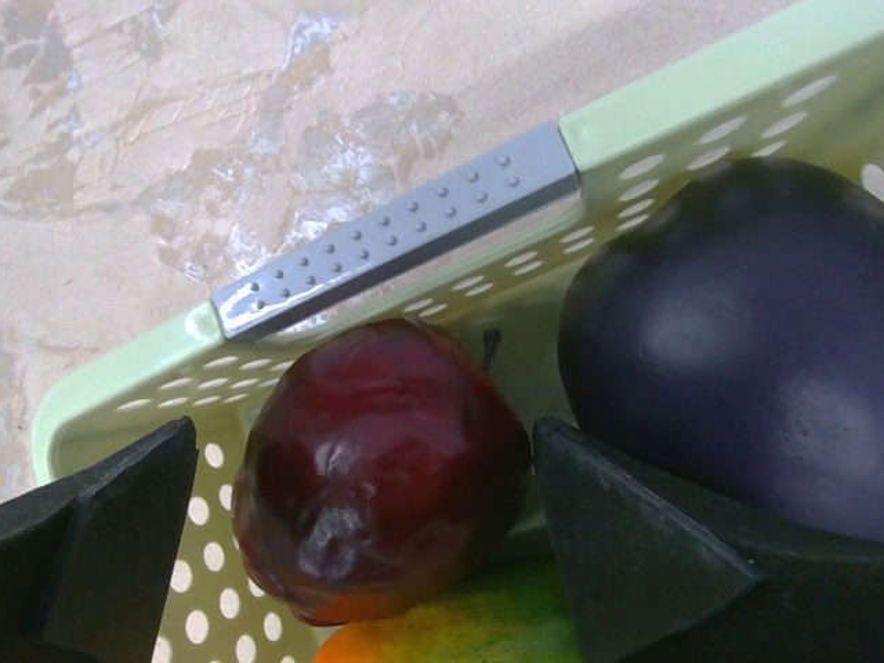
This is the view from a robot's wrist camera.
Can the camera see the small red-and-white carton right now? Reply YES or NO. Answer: NO
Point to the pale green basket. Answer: (x=120, y=415)
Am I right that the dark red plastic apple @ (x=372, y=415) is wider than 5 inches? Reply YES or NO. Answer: NO
